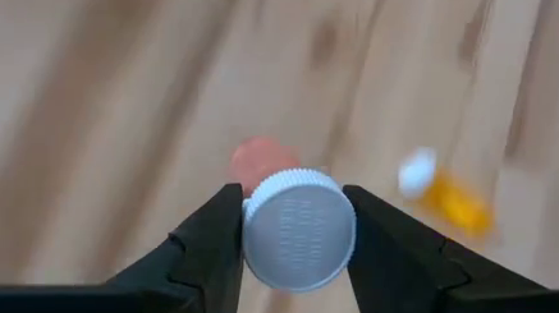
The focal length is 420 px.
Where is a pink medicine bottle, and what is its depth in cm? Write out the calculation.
Pixel: (294, 228)
Endpoints: (243, 220), (349, 202)
Apparent size = √((349 − 243)² + (220 − 202)²) = 108 px
Physical size ≈ 2.3 cm
Distance from the camera = focal length × physical size ÷ apparent size = 420 × 2.3 ÷ 108 = 8.9 cm
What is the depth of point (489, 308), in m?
0.051
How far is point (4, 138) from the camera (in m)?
0.229
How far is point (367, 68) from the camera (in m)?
0.287
